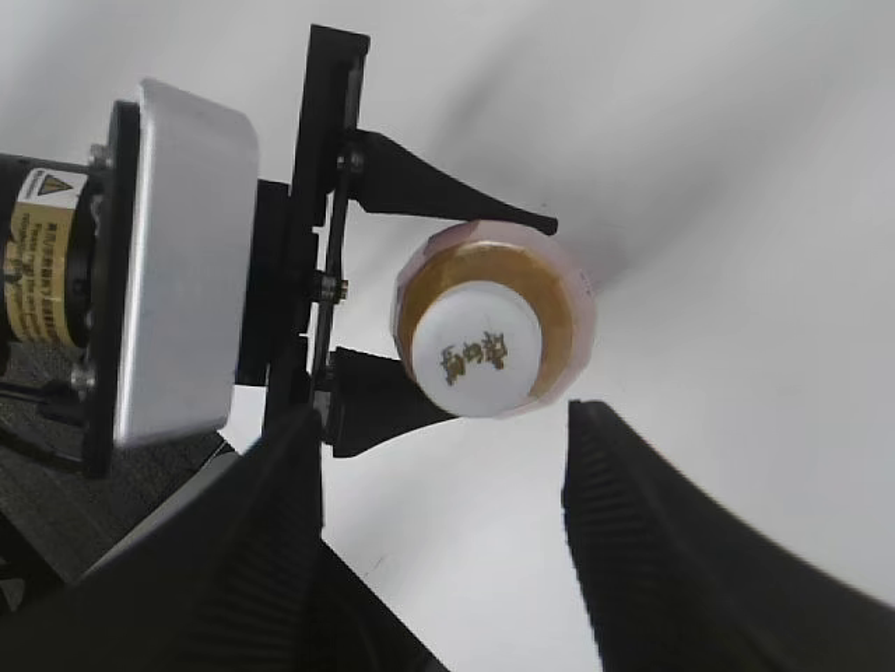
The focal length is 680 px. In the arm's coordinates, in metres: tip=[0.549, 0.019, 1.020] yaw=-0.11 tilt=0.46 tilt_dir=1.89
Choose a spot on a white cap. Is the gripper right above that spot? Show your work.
White cap: pixel (477, 336)
Where the gripper would land: (483, 409)
Offset right in the image ≈ -0.001 m
Offset up in the image ≈ 0.018 m
Image right, in the arm's axes = (cos(yaw), sin(yaw)) = (cos(-0.11), sin(-0.11)) = (0.994, -0.110)
Image up, in the arm's axes = (-sin(yaw), cos(yaw)) = (0.110, 0.994)
Move = offset right * image right + offset up * image up = -0.001 * (0.994, -0.110) + 0.018 * (0.110, 0.994) = (0.001, 0.018) m
Target = tip + move = (0.549, 0.019) + (0.001, 0.018) = (0.550, 0.037) m
Length of the move = sqrt(0.001^2 + 0.018^2) = 0.018 m
Lined up (within 0.02 m)? 0.018 < 0.02, so yes
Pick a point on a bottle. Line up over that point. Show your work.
Bottle: pixel (492, 308)
Where the gripper would land: (483, 409)
Offset right in the image ≈ 0.003 m
Offset up in the image ≈ 0.026 m
Image right, in the arm's axes = (cos(yaw), sin(yaw)) = (cos(-0.11), sin(-0.11)) = (0.994, -0.110)
Image up, in the arm's axes = (-sin(yaw), cos(yaw)) = (0.110, 0.994)
Move = offset right * image right + offset up * image up = 0.003 * (0.994, -0.110) + 0.026 * (0.110, 0.994) = (0.006, 0.026) m
Target = tip + move = (0.549, 0.019) + (0.006, 0.026) = (0.555, 0.045) m
Length of the move = sqrt(0.006^2 + 0.026^2) = 0.027 m
Lined up before moving (within 0.02 m)? 0.027 >= 0.02, so no
